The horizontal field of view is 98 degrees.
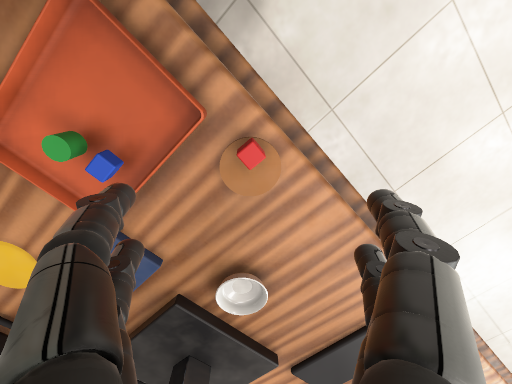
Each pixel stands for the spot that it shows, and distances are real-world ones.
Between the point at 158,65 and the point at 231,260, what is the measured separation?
1.136 ft

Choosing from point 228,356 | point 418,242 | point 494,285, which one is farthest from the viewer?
point 494,285

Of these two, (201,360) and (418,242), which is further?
(201,360)

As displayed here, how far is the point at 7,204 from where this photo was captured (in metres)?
0.378

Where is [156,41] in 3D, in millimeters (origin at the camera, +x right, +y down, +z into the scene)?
(-130, -196, 289)

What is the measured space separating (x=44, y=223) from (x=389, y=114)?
129.8 centimetres

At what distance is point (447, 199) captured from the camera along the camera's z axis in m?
1.279

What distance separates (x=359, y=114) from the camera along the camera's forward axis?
106.7cm

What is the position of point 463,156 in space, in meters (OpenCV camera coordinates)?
(1.096, -0.187, 1.174)

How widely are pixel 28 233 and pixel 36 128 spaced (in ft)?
0.675

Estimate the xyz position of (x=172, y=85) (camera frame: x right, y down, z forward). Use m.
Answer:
(-0.116, -0.148, 0.308)

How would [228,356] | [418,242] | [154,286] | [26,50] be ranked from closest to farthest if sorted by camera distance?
[418,242], [26,50], [154,286], [228,356]

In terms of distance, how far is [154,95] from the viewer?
1.027ft

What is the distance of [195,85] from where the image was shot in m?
0.312

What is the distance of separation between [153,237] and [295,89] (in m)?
0.894

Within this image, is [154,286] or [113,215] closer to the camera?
[113,215]

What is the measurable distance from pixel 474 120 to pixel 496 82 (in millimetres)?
172

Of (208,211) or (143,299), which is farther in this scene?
(143,299)

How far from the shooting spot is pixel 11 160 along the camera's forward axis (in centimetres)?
32.7

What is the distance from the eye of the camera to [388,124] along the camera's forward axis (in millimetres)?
1092

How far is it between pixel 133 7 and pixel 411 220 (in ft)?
1.214

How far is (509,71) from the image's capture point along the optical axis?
1.011 meters

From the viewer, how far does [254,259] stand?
0.445 meters
